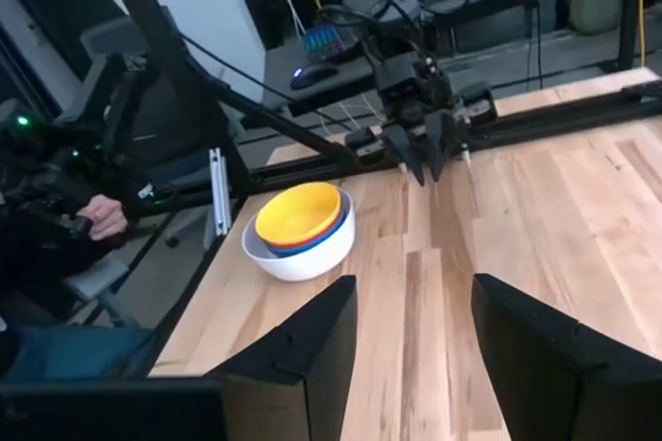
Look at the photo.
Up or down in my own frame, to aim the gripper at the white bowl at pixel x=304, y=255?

down

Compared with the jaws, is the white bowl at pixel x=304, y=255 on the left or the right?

left

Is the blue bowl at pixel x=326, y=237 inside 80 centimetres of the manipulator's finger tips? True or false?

true

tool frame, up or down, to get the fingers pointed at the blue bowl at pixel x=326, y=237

down

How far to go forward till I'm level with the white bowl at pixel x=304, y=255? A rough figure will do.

35 centimetres

